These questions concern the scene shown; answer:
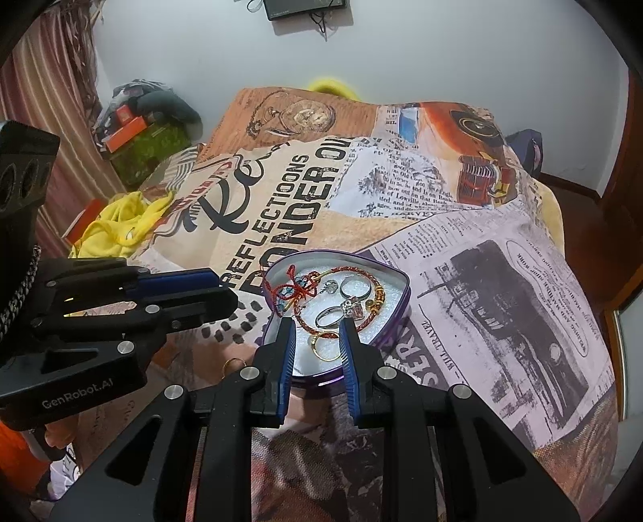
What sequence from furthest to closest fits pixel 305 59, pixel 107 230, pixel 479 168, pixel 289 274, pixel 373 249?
pixel 305 59 → pixel 107 230 → pixel 479 168 → pixel 373 249 → pixel 289 274

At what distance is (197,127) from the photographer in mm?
1429

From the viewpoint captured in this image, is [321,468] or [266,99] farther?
[266,99]

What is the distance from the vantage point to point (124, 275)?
113 mm

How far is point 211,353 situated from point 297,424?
85 millimetres

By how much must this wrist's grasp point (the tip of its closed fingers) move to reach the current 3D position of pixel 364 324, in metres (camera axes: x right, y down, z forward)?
(0.030, -0.001, 0.018)

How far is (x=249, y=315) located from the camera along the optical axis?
0.20 metres

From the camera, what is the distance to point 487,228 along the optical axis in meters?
0.20

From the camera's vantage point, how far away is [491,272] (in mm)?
168

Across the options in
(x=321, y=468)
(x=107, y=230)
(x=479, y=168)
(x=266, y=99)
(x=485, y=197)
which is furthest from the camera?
(x=266, y=99)

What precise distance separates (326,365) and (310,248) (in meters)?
0.13

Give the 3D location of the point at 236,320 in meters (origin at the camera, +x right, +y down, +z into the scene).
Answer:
(-0.063, 0.044, 0.192)

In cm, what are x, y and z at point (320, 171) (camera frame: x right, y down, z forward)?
(0.9, -12.0, 30.0)

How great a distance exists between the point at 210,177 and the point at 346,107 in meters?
0.43

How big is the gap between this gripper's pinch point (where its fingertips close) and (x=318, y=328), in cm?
2.2

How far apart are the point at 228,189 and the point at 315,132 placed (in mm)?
274

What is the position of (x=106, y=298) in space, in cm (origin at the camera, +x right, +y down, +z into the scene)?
(-12.1, 1.9, 10.7)

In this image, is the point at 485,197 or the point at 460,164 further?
the point at 460,164

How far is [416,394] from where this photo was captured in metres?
0.07

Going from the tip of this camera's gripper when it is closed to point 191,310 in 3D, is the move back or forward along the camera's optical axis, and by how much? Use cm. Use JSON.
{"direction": "back", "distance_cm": 2.1}

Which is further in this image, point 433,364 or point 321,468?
point 433,364

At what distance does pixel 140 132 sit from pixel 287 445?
5.490 ft

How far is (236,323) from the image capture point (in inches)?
7.49

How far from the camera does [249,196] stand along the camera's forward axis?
30.2cm

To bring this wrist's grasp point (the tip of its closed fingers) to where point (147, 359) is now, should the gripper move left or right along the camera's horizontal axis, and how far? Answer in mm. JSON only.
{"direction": "left", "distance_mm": 64}

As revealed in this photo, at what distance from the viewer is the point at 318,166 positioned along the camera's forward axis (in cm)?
30.6

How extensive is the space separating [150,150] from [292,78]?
37.88 inches
